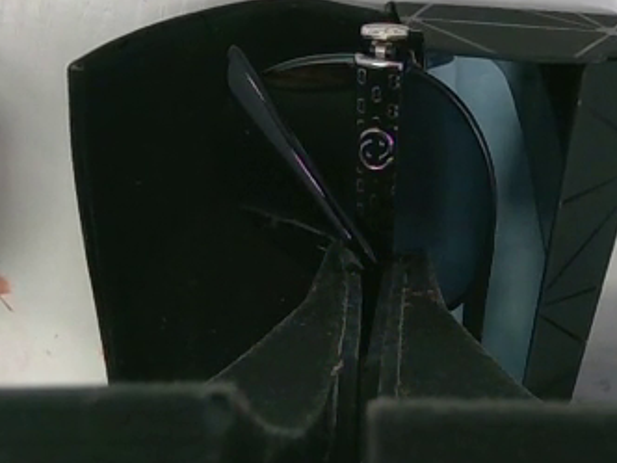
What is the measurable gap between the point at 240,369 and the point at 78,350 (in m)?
0.13

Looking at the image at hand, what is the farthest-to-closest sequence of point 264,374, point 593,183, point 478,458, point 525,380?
1. point 525,380
2. point 593,183
3. point 264,374
4. point 478,458

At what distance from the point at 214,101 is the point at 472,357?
86 millimetres

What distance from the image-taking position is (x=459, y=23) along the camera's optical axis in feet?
0.45

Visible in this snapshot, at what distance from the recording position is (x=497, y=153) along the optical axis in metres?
0.15

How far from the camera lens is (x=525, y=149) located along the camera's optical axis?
5.62 inches

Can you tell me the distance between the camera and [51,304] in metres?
0.20

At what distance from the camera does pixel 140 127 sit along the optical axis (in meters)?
0.15

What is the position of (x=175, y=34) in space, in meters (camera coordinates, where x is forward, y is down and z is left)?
(0.148, -0.039, 0.026)

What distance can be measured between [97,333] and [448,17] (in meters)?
0.12

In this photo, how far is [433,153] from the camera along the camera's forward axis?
5.62 inches

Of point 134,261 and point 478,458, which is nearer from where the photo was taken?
point 478,458

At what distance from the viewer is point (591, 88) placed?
0.12m

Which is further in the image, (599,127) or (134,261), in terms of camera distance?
(134,261)

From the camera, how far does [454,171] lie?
14.5 cm

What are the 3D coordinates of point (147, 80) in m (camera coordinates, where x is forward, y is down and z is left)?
(0.149, -0.030, 0.032)

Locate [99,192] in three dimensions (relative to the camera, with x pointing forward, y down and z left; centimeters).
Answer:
(15.9, -0.9, 4.3)

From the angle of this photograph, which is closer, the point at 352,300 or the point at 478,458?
the point at 478,458

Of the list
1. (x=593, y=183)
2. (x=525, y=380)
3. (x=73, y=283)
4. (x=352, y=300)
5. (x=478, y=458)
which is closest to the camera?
(x=478, y=458)

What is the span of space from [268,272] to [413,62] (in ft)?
0.21

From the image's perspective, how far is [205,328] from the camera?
0.18 metres

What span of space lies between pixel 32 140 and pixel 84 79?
2.6 cm

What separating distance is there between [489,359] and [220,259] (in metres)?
0.09
